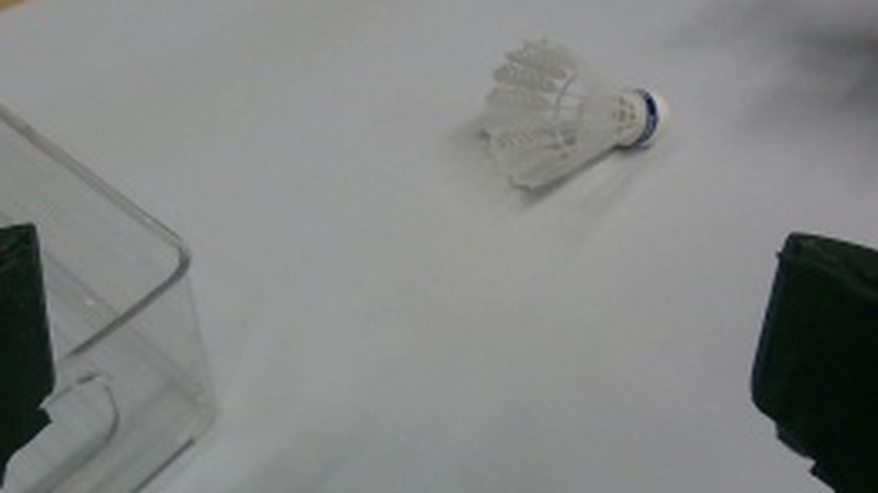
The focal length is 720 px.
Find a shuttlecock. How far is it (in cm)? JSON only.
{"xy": [554, 120], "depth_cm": 30.7}
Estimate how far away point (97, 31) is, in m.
0.417
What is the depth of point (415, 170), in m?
0.330
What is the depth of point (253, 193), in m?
0.319
